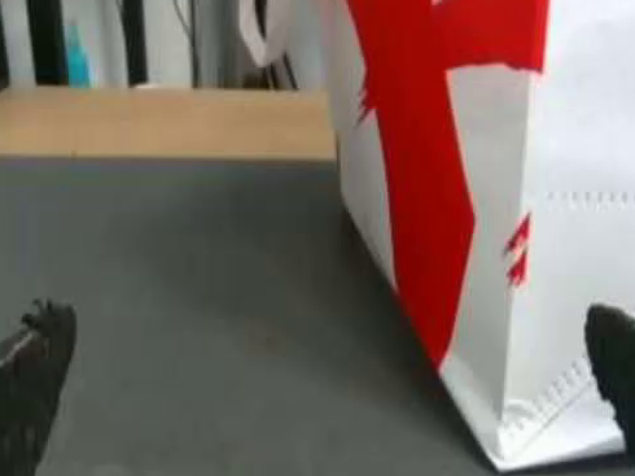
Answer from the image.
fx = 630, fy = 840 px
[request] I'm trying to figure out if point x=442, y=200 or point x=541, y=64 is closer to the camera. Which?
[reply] point x=541, y=64
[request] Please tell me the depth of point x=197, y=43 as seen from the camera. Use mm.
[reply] 2068 millimetres
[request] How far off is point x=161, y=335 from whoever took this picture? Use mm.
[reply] 377 millimetres
